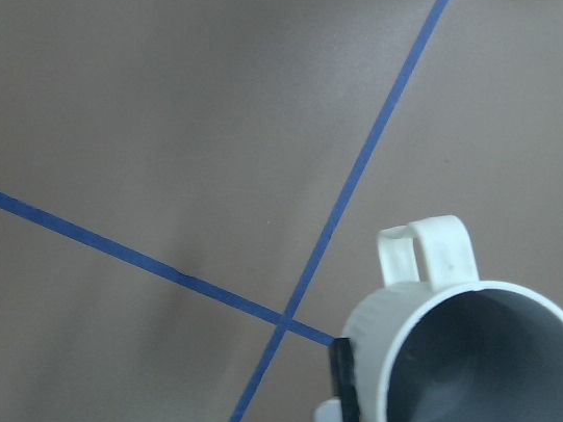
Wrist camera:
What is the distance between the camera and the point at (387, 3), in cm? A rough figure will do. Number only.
39
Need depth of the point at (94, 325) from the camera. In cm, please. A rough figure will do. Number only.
35
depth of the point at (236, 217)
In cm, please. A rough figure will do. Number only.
38
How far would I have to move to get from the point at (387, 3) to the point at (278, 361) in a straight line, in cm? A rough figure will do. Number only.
31
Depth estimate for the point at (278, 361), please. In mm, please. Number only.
401
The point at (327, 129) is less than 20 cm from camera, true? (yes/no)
no
